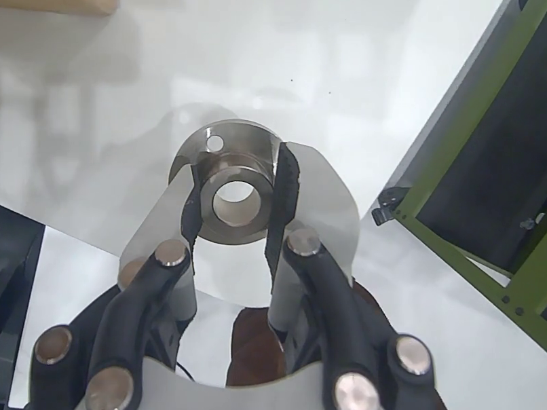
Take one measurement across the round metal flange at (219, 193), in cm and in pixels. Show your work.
True span ~ 5.2 cm
Edge pixels: (213, 242), (230, 119)
Apparent span = sqrt((230 - 213)**2 + (242 - 119)**2) = 124 px
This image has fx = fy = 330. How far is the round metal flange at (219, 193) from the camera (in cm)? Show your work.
Distance from the camera = focal length * true span / apparent span = 330 * 5.2 / 124 = 13.8 cm
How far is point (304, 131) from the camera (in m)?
0.18
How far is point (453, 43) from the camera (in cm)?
16.9
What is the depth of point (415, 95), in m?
0.18
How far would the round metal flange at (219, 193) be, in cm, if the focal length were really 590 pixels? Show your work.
Distance from the camera = focal length * true span / apparent span = 590 * 5.2 / 124 = 24.7 cm
